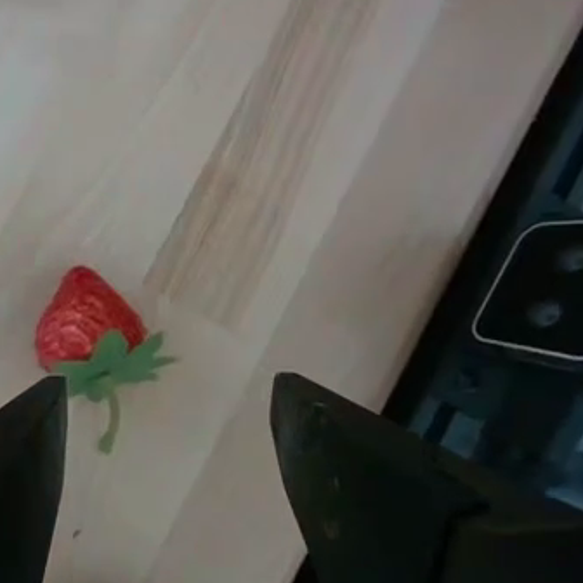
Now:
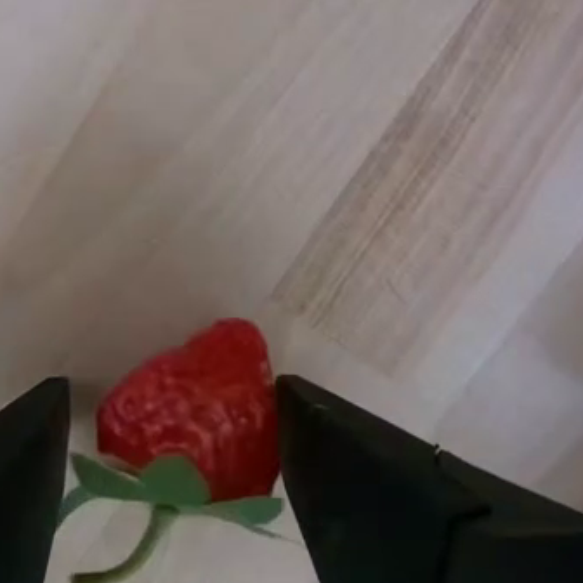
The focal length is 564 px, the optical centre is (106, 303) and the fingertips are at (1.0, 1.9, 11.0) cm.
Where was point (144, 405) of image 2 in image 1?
[65, 326]
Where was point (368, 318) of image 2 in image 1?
[205, 292]
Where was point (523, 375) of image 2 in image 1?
[311, 321]
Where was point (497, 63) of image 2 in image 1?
[251, 143]
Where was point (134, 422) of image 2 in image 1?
[61, 338]
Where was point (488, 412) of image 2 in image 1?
[293, 345]
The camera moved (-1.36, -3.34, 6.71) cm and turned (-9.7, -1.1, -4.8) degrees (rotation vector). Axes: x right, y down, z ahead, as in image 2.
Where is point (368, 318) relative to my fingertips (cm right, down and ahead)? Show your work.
Same point in image 1: (205, 292)
Lens distortion: small
Corrected for the turn = (205, 292) rotated by (9.7, 1.1, 4.8) degrees = (223, 204)
Shift in x = 223 − 368 = -145 px
Pixels from centre = 223 − 106 = 117 px
Depth = (focal length × move right − pixels from centre × move ahead) / shift = (564 × (-1.36) − 117 × 6.71) / (-145) = (-767.04 − 785.07) / (-145) = -1552.11 / (-145) = 10.7 cm
Right of the camera = (x − centre x) × depth / focal length = (368 − 106) × 10.7 / 564 = 5.0 cm
Down from the camera = (y − centre y) × depth / focal length = (318 − 303) × 10.7 / 564 = 0.3 cm
From the fingertips = (right, down, depth) − fingertips = (5.0, 0.3, 10.7) − (1.0, 1.9, 11.0) = (4.0, -1.6, -0.3) cm
Would the fingertips close on that exact spot? maybe
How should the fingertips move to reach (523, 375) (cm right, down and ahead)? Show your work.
Same point in image 1: (311, 321)
Lens distortion: small
Corrected for the turn = (311, 321) rotated by (9.7, 1.1, 4.8) degrees = (326, 243)
Shift in x = 326 − 523 = -197 px
Pixels from centre = 326 − 106 = 220 px
Depth = (focal length × move right − pixels from centre × move ahead) / shift = (564 × (-1.36) − 220 × 6.71) / (-197) = (-767.04 − 1476.2) / (-197) = -2243.24 / (-197) = 11.4 cm
Right of the camera = (x − centre x) × depth / focal length = (523 − 106) × 11.4 / 564 = 8.4 cm
Down from the camera = (y − centre y) × depth / focal length = (375 − 303) × 11.4 / 564 = 1.5 cm
From the fingertips = (right, down, depth) − fingertips = (8.4, 1.5, 11.4) − (1.0, 1.9, 11.0) = (7.4, -0.4, 0.4) cm
Would the fingertips close on that exact spot? no
